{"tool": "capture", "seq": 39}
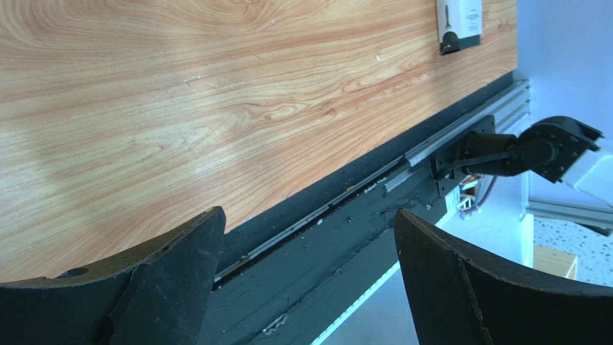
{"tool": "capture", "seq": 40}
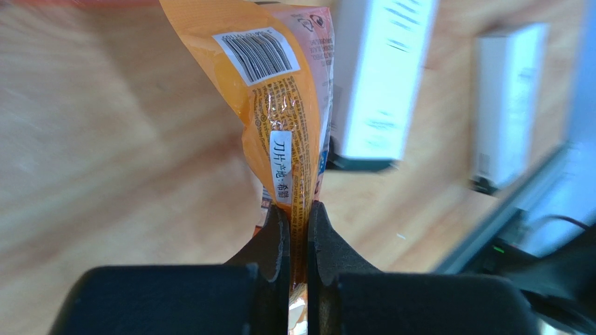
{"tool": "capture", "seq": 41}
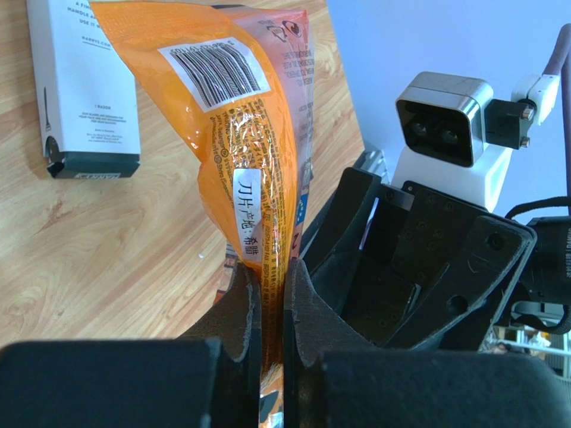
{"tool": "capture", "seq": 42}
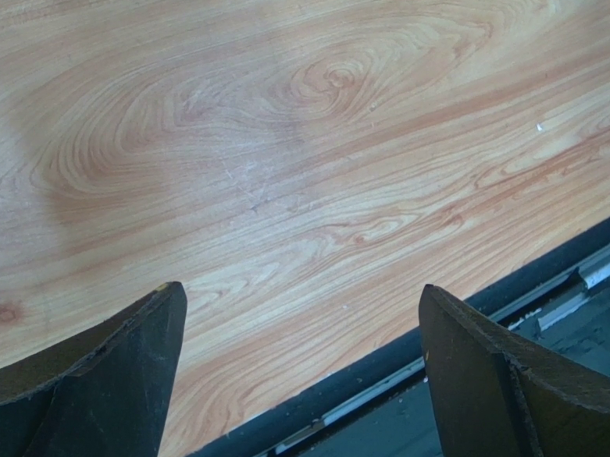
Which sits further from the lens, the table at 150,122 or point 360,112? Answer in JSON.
{"result": "point 360,112"}
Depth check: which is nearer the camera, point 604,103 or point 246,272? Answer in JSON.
{"result": "point 246,272"}
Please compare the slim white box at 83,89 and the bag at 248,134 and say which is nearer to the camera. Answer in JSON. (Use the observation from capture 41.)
{"result": "bag"}
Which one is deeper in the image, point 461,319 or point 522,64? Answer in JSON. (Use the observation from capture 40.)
{"result": "point 522,64"}
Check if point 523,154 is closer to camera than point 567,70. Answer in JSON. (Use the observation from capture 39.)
{"result": true}
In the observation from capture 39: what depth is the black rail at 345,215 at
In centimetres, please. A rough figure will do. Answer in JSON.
{"result_cm": 33}
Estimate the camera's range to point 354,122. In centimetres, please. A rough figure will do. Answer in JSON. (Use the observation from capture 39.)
{"result_cm": 33}
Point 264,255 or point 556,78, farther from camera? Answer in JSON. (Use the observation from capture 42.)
{"result": "point 556,78"}
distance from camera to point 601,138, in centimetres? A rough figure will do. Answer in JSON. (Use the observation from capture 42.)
{"result_cm": 38}
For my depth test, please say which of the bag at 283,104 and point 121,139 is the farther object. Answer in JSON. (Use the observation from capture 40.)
{"result": "point 121,139"}
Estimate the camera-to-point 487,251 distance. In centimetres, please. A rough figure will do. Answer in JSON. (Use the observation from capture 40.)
{"result_cm": 44}
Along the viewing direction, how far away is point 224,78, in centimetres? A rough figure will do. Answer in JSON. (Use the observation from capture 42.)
{"result_cm": 25}
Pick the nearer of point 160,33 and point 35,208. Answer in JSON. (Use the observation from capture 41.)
{"result": "point 160,33"}
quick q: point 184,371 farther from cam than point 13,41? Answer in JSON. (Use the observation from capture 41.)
{"result": false}
